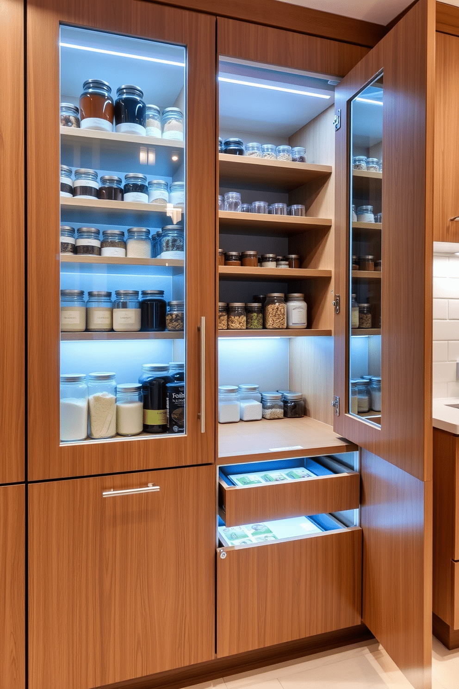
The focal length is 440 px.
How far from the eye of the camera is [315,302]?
6.72 feet

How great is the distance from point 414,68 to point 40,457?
1.56m

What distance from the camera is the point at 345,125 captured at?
66.1 inches

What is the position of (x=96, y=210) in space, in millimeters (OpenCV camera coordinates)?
(-433, -436, 1440)

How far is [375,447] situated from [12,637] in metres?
1.26

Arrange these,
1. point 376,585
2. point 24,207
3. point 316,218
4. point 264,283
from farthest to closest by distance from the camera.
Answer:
1. point 264,283
2. point 316,218
3. point 376,585
4. point 24,207

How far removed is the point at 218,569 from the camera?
1515 mm

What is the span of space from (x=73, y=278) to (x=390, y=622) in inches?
60.6

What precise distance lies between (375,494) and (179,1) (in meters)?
1.78

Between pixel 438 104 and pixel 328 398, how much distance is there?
1.27 meters

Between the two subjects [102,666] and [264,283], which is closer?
[102,666]

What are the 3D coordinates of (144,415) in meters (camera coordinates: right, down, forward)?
(-0.29, 0.24, 1.50)

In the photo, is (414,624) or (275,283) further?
(275,283)

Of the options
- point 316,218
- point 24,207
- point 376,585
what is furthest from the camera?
point 316,218

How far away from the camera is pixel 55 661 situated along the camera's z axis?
1.36 m

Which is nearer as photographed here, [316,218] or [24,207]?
[24,207]

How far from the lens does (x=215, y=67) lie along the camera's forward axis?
1.47m

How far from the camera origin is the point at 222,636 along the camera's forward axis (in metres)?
1.53

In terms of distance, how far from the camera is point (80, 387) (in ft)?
4.66

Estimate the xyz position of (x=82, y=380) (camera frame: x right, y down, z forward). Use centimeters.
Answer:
(-47, 12, 142)

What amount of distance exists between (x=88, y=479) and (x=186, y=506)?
13.3 inches

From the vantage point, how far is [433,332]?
2.22 m

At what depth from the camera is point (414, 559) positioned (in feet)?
4.44
